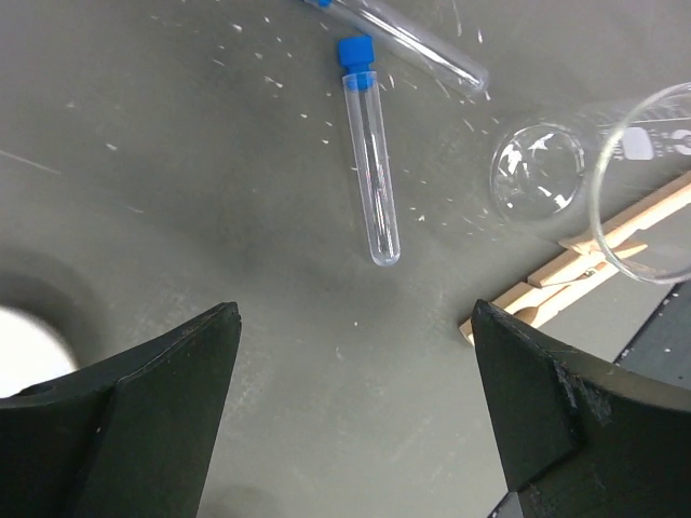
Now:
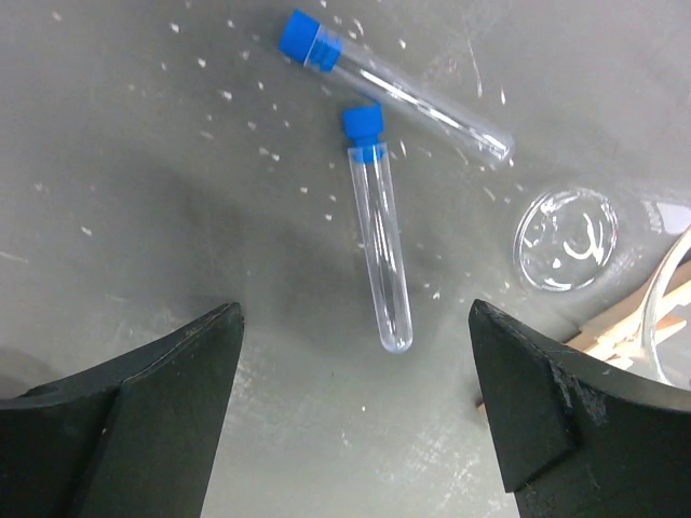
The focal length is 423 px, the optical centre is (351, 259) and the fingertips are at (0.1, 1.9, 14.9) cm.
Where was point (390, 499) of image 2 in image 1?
[381, 414]
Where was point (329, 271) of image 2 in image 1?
[325, 191]
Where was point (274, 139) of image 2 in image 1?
[278, 69]
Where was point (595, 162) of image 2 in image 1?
[563, 99]
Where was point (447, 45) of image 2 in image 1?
out of view
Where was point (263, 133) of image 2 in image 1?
[269, 62]
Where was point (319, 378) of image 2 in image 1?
[314, 292]
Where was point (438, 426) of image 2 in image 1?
[424, 344]
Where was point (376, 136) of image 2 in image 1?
[367, 65]
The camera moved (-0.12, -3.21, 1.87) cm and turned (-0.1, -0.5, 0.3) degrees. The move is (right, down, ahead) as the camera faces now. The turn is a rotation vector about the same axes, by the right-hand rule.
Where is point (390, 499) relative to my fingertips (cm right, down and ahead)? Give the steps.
In image 1: (381, 414)
Lens distortion: small
Without the rotation = (381, 414) rotated by (0.1, 0.5, -0.3) degrees = (386, 413)
Parallax in y = 413 - 499 = -86 px
Pixels from centre = 413 - 259 = 154 px
Depth = (focal length * move down - pixels from centre * move ahead) / parallax = (423 * (-3.21) - 154 * 1.87) / (-86) = (-1357.83 - 287.98) / (-86) = -1645.81 / (-86) = 19.1 cm
Right of the camera = (x - centre x) * depth / focal length = (390 - 351) * 19.1 / 423 = 1.8 cm
Down from the camera = (y - centre y) * depth / focal length = (499 - 259) * 19.1 / 423 = 10.8 cm
From the fingertips = (right, down, depth) - fingertips = (1.8, 10.8, 19.1) - (0.1, 1.9, 14.9) = (1.7, 8.9, 4.2) cm
Would the fingertips close on that exact spot? no
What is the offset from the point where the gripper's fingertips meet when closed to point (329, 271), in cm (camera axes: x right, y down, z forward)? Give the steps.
In image 1: (325, 191)
Lens distortion: small
Without the rotation = (325, 191) rotated by (0.1, 0.5, -0.3) degrees = (328, 190)
Parallax in y = 190 - 271 = -81 px
Pixels from centre = 190 - 259 = -69 px
Depth = (focal length * move down - pixels from centre * move ahead) / parallax = (423 * (-3.21) - (-69) * 1.87) / (-81) = (-1357.83 - (-129.03)) / (-81) = -1228.8 / (-81) = 15.2 cm
Right of the camera = (x - centre x) * depth / focal length = (329 - 351) * 15.2 / 423 = -0.8 cm
Down from the camera = (y - centre y) * depth / focal length = (271 - 259) * 15.2 / 423 = 0.4 cm
From the fingertips = (right, down, depth) - fingertips = (-0.8, 0.4, 15.2) - (0.1, 1.9, 14.9) = (-0.9, -1.5, 0.3) cm
Would the fingertips close on that exact spot? maybe
